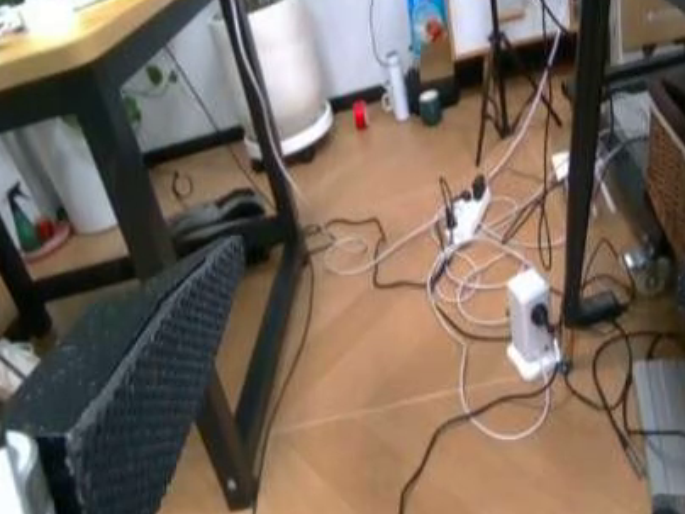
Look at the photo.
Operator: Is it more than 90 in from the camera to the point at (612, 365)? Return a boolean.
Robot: False
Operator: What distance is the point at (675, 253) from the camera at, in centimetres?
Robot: It's roughly 107.6 cm from the lens.
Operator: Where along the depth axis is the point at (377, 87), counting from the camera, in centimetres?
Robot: The point at (377, 87) sits about 262.8 cm away.
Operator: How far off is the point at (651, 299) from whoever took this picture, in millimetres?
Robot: Approximately 1214 mm.
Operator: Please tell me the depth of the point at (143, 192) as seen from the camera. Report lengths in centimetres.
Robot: I'd say 93.6 cm.
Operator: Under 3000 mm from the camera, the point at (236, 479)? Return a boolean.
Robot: True
